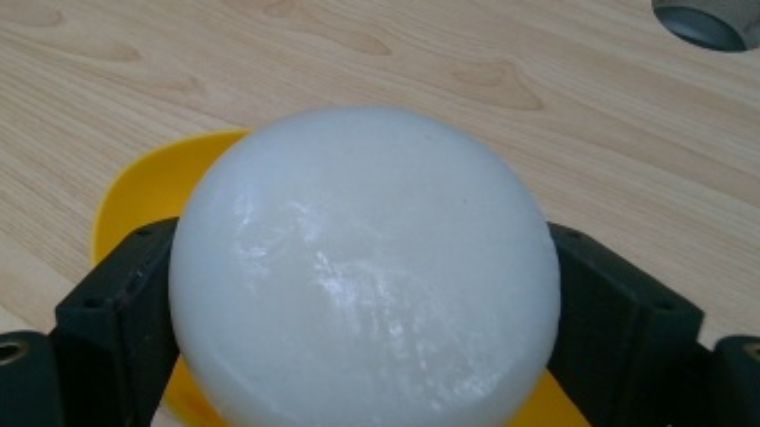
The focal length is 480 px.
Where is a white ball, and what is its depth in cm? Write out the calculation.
Position in the image: (366, 277)
Edge pixels: (171, 295), (557, 295)
Apparent span = 557 - 171 = 386 px
True span ~ 6.2 cm
Distance from the camera = focal length * true span / apparent span = 480 * 6.2 / 386 = 7.7 cm
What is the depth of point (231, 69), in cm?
21.0
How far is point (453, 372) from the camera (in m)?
0.067
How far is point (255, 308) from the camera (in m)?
0.071
